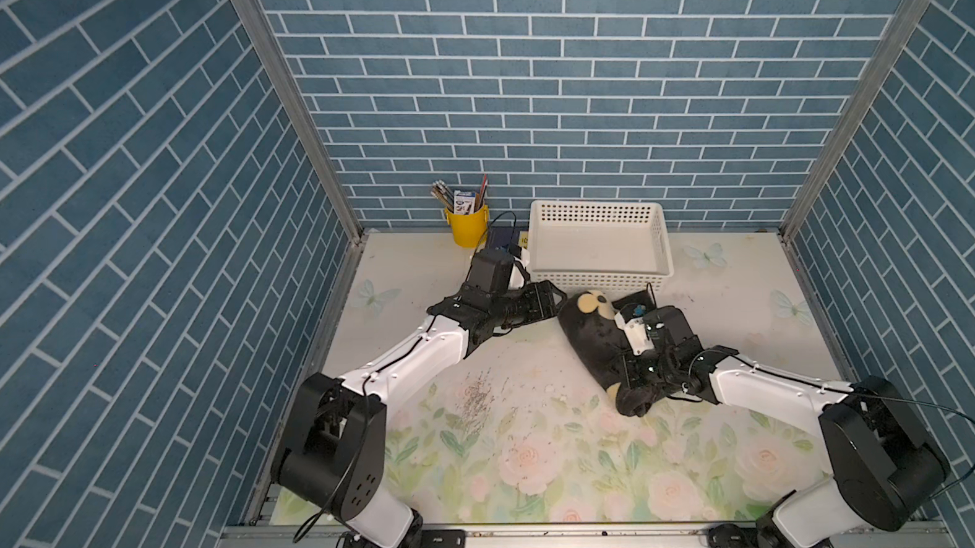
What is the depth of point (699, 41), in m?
0.887
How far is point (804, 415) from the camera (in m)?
0.513
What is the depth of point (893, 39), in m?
0.862
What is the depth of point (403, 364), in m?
0.525
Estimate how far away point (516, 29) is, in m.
0.862
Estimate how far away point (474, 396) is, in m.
0.932
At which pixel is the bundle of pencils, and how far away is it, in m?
(438, 189), 1.074 m
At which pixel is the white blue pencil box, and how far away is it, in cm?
(464, 201), 107.1 cm
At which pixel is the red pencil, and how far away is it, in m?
(484, 182), 1.129 m
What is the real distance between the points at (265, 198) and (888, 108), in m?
1.245
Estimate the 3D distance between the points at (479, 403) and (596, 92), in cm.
68.9
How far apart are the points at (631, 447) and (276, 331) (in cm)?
74.3
